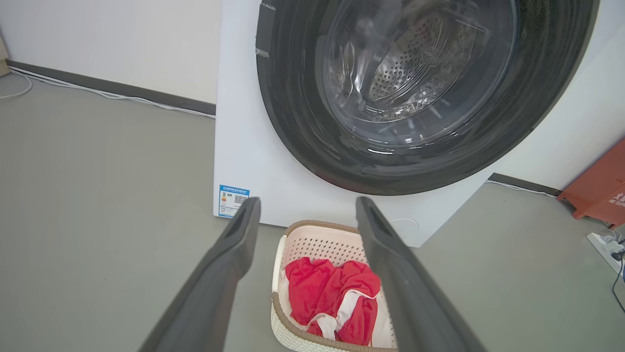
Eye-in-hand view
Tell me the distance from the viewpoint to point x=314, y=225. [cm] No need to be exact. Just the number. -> 52
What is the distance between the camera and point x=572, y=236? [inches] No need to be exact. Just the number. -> 38
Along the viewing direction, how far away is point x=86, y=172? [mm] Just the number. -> 631
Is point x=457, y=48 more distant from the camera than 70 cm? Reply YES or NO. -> NO.
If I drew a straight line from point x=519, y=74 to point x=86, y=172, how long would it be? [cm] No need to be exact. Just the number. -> 99
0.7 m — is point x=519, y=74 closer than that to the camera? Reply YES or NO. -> YES.
